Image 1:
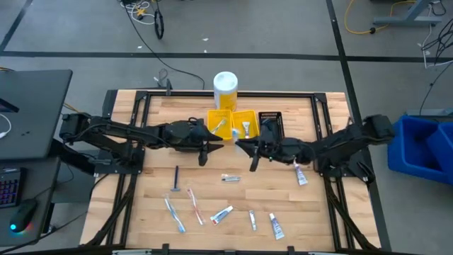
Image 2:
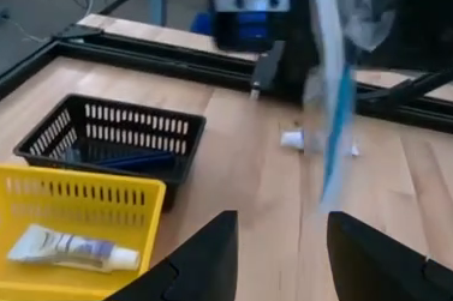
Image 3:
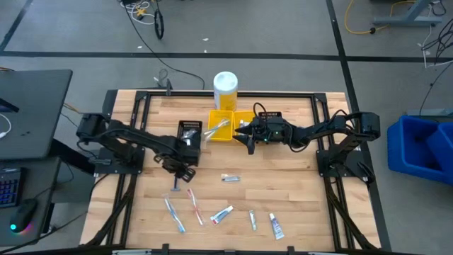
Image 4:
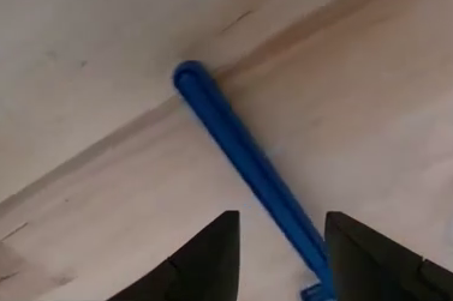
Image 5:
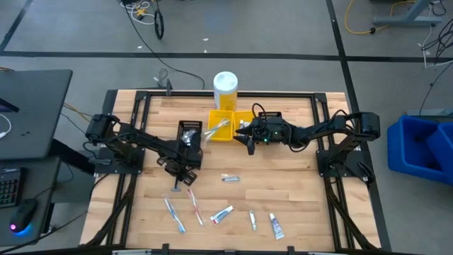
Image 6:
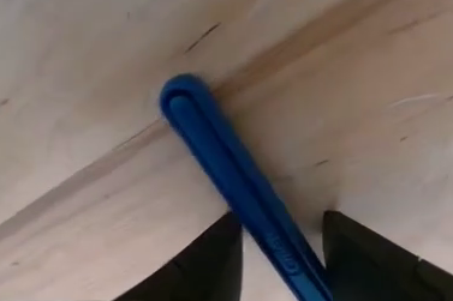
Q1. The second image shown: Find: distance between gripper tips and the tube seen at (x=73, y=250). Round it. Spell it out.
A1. Twenty-five centimetres

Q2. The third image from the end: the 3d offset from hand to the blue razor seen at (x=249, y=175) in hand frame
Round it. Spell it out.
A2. Left one centimetre, up one centimetre, forward three centimetres

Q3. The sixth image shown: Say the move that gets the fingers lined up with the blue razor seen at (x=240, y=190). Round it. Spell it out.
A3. Left one centimetre, up two centimetres

